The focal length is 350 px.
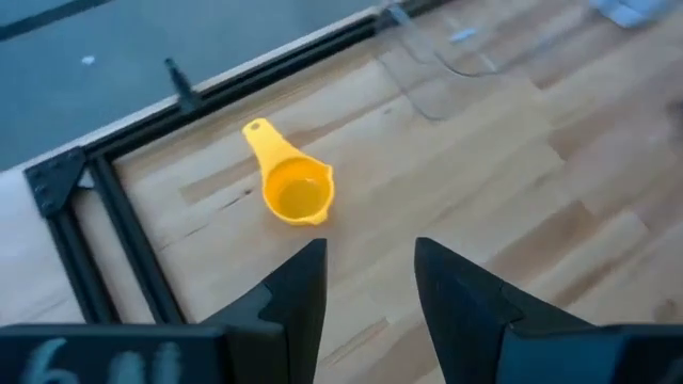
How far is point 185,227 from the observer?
0.376m

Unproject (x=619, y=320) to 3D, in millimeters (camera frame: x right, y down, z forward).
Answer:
(303, 138, 375)

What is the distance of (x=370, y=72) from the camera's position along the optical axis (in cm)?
45.3

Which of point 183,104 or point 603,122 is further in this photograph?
point 603,122

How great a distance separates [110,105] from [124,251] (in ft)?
3.475

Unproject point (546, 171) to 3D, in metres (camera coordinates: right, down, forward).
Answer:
(0.252, -0.030, 0.426)

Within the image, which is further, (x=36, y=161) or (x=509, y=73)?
(x=509, y=73)

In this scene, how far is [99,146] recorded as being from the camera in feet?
1.243

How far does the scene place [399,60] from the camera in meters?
0.462

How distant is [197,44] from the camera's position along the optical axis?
1.248 metres

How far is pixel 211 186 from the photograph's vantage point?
0.392m

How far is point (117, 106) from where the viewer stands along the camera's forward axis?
3.805ft

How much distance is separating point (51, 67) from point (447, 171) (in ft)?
4.786

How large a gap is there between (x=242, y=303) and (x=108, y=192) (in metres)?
0.377

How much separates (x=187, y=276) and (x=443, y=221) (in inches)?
11.27

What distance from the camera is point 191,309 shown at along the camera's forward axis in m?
0.351

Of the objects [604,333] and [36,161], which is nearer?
[604,333]

